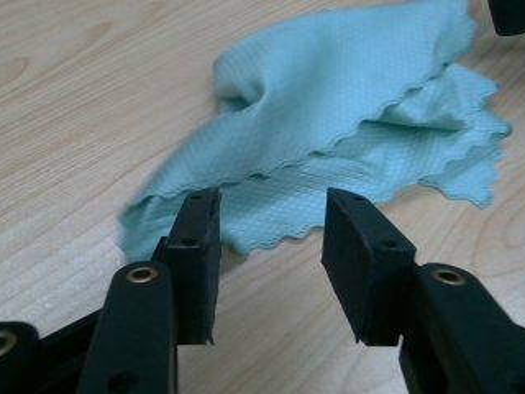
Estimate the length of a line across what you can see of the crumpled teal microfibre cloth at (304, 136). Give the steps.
Actual size ≈ 9.2 cm
Endpoints: (281, 22), (323, 225)
Size in the image = sqrt((323 - 281)^2 + (225 - 22)^2) = 207 px
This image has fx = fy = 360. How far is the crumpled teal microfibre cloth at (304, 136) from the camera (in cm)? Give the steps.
Distance from the camera = focal length * actual size / size in the image = 360 * 9.2 / 207 = 16.0 cm
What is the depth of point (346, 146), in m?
0.163
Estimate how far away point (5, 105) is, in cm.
18.0
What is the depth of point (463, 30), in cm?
17.6
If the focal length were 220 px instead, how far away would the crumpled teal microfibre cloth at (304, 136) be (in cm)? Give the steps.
Distance from the camera = focal length * actual size / size in the image = 220 * 9.2 / 207 = 9.8 cm
